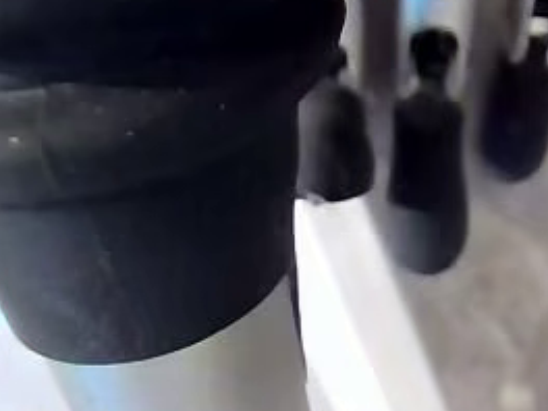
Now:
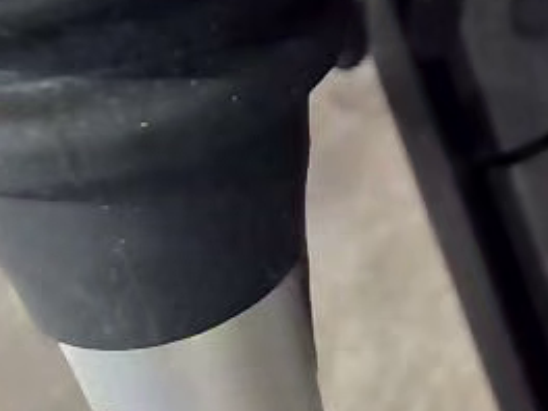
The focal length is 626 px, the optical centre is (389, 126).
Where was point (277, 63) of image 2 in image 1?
on the gripper
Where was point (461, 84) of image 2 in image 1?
out of view
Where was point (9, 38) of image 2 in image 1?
on the gripper
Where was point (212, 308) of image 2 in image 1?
on the gripper
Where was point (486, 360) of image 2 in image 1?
out of view
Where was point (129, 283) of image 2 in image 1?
on the gripper
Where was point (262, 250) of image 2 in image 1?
on the gripper
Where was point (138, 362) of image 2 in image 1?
on the gripper
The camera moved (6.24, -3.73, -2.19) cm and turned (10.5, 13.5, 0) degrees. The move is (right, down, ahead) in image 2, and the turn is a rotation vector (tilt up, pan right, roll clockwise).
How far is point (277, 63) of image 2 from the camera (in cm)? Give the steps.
Same point in image 1: it moves with the camera, so can't triangulate
Estimated depth ≈ 5.9 cm
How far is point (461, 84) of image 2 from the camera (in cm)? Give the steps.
Same point in image 1: out of view, so can't triangulate
Estimated depth ≈ 18.6 cm
